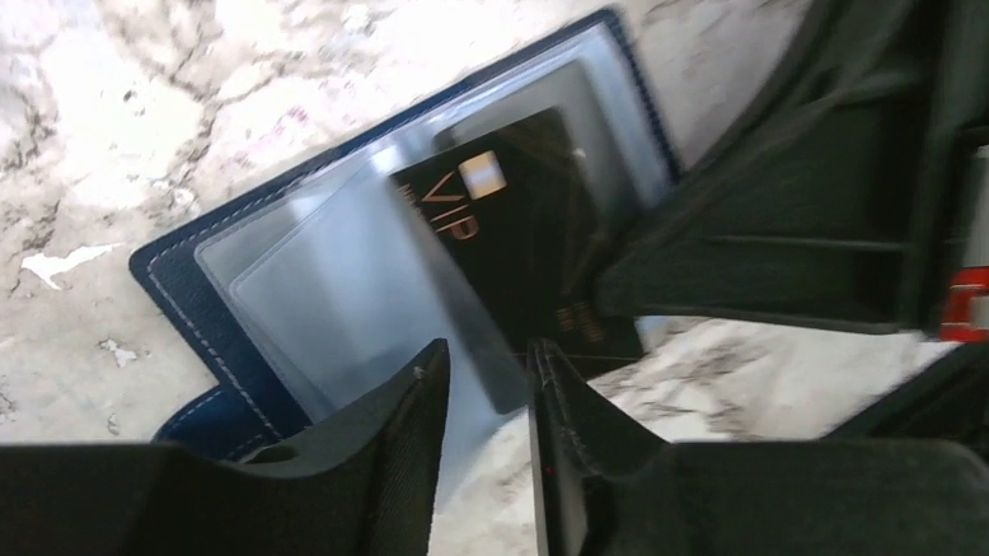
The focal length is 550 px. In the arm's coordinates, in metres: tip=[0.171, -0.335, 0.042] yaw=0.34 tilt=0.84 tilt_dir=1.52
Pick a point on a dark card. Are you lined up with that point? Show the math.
Dark card: at (496, 192)
Spot straight below the gripper: (457, 332)
Error right in the picture ~ 0.010 m
Error up in the picture ~ 0.042 m
Picture right, in the arm's axes = (cos(yaw), sin(yaw)) = (cos(0.34), sin(0.34)) = (0.943, 0.333)
Picture up, in the arm's axes = (-sin(yaw), cos(yaw)) = (-0.333, 0.943)
Move = error right * picture right + error up * picture up = 0.010 * (0.943, 0.333) + 0.042 * (-0.333, 0.943) = (-0.005, 0.043) m
Target = tip + move = (0.171, -0.335) + (-0.005, 0.043) = (0.166, -0.292) m
Length of the move = sqrt((-0.005)**2 + 0.043**2) = 0.043 m
Lined up (within 0.02 m)? 0.043 >= 0.02, so no
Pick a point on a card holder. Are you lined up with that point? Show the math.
Card holder: at (190, 267)
Spot straight below the gripper: (457, 332)
Error right in the picture ~ -0.072 m
Error up in the picture ~ 0.022 m
Picture right, in the arm's axes = (cos(yaw), sin(yaw)) = (cos(0.34), sin(0.34)) = (0.943, 0.333)
Picture up, in the arm's axes = (-sin(yaw), cos(yaw)) = (-0.333, 0.943)
Move = error right * picture right + error up * picture up = -0.072 * (0.943, 0.333) + 0.022 * (-0.333, 0.943) = (-0.075, -0.003) m
Target = tip + move = (0.171, -0.335) + (-0.075, -0.003) = (0.096, -0.338) m
Length of the move = sqrt((-0.075)**2 + (-0.003)**2) = 0.075 m
Lined up (within 0.02 m)? 0.075 >= 0.02, so no
